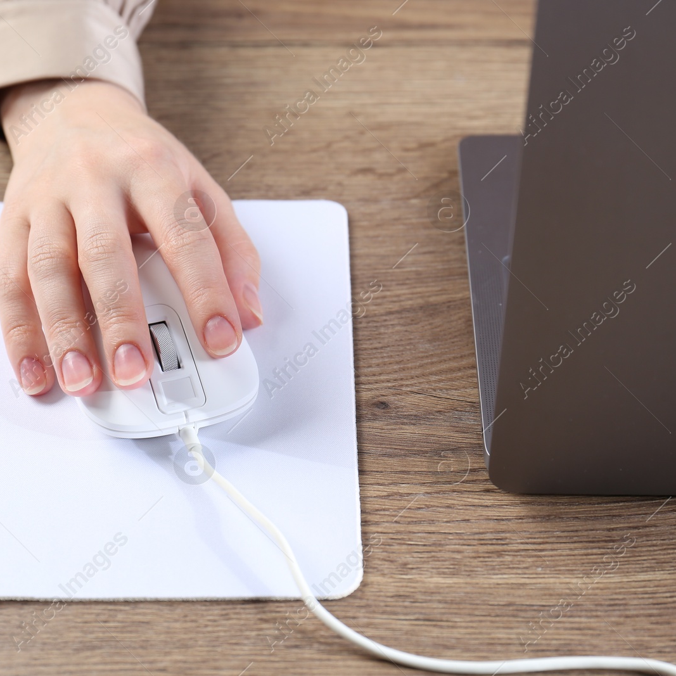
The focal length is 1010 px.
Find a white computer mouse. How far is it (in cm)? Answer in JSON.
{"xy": [172, 369], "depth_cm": 40.2}
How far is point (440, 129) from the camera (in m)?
0.53
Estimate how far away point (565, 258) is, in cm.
33.2
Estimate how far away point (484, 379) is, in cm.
42.1
